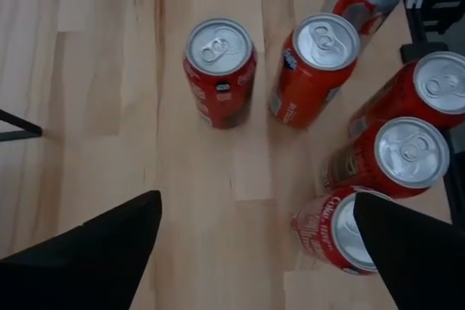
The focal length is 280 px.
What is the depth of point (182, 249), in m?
0.31
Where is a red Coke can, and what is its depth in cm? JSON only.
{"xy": [324, 227], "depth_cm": 20.1}
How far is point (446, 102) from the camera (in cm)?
21.6
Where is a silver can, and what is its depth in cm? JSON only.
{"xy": [366, 13], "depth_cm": 25.7}
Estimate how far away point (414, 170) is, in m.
0.20
